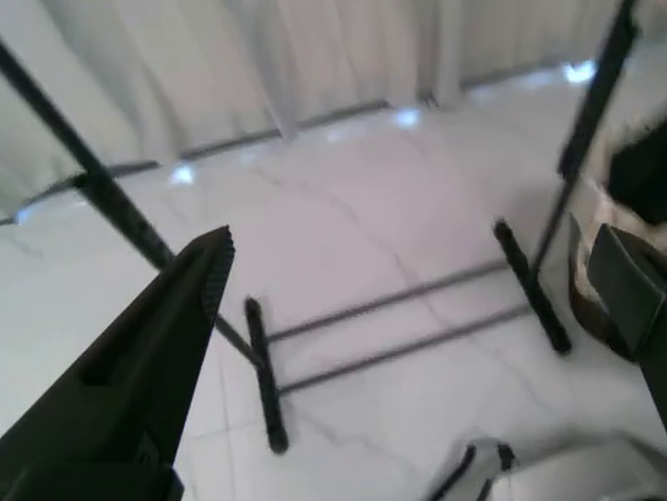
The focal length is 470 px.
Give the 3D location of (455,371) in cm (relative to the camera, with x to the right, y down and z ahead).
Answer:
(29.4, 29.2, 111.6)

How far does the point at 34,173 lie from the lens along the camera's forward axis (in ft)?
5.07

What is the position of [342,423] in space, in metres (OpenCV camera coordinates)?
(0.022, 0.401, 1.094)

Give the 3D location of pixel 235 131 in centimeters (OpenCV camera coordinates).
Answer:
(-31.6, -38.9, 157.3)

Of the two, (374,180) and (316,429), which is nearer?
(316,429)

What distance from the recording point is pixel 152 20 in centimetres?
122.7

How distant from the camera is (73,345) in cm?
131.0

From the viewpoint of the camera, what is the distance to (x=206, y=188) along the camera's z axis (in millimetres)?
1534

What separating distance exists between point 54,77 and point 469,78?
1.23 m

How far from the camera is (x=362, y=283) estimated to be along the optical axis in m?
1.28

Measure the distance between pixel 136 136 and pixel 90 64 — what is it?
0.25 m

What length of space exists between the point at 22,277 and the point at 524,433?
1445 millimetres

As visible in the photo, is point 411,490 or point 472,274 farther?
point 472,274

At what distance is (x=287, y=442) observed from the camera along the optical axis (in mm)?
1081

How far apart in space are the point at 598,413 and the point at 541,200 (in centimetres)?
60.2

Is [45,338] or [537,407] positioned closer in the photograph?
[537,407]

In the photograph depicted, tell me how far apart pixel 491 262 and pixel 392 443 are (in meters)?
0.54

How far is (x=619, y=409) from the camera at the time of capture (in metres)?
1.01

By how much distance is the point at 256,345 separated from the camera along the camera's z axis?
3.935ft

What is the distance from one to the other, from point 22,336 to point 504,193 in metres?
1.41

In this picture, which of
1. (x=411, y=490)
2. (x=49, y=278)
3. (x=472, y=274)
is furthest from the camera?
(x=49, y=278)

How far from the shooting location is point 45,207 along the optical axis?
1.59 meters

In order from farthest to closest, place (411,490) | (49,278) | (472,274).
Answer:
(49,278) > (472,274) > (411,490)
